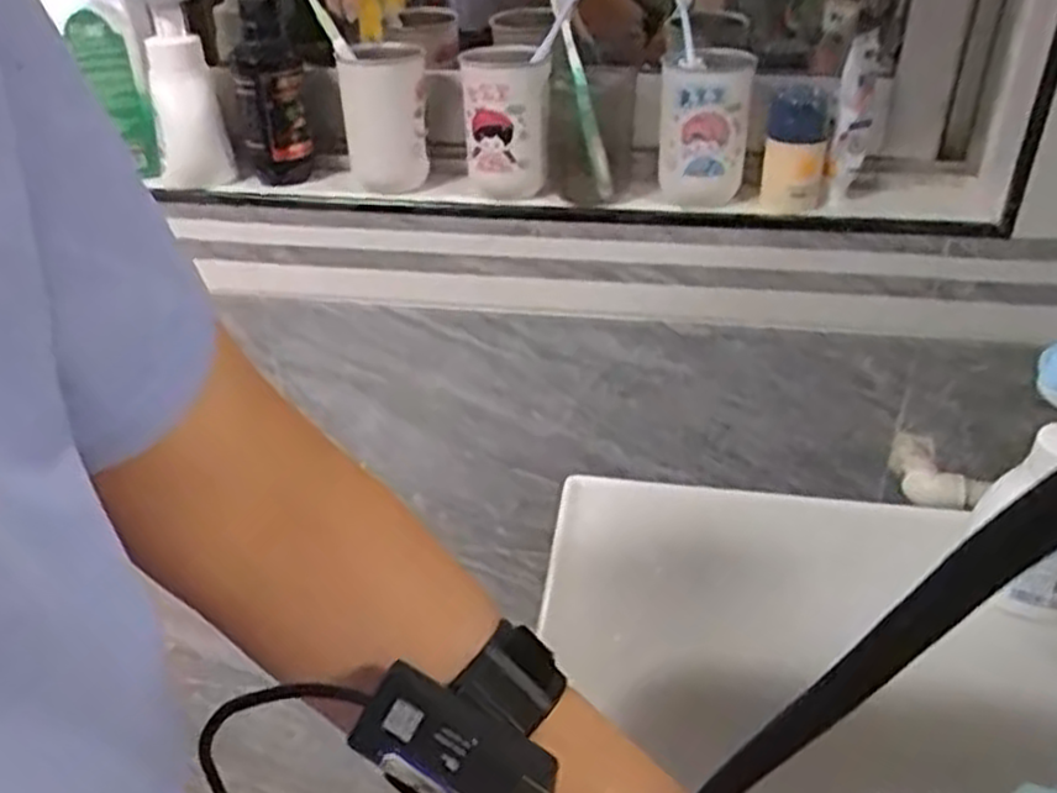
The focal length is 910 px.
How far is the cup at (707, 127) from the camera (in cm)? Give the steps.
Opposite edges: (709, 47), (703, 207)
Real size ≈ 13.8 cm
Size in pixels = √((709 - 703)² + (207 - 47)²) = 160 px
Depth = focal length × real size / size in pixels = 910 × 13.8 / 160 = 78.5 cm
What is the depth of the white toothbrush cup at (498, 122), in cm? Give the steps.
Opposite edges: (506, 44), (506, 199)
Real size ≈ 13.8 cm
Size in pixels = 199 - 44 = 155 px
Depth = focal length × real size / size in pixels = 910 × 13.8 / 155 = 81.0 cm
